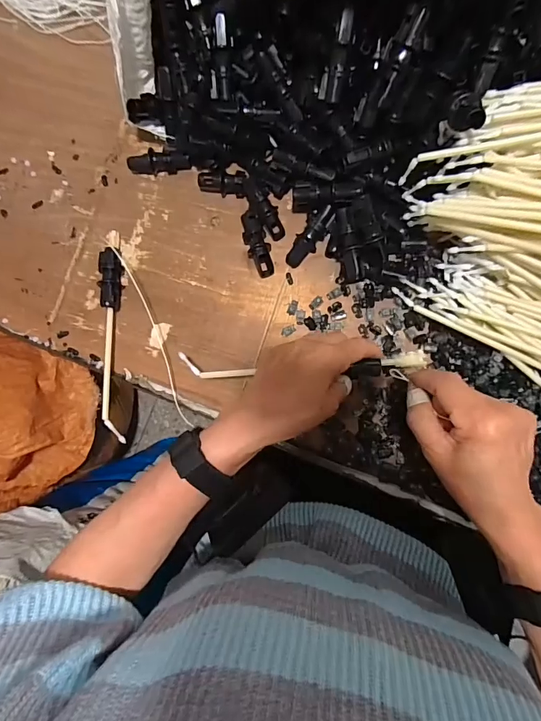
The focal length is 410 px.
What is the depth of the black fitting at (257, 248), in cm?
42.4
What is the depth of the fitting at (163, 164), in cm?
44.0
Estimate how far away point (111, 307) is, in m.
0.421
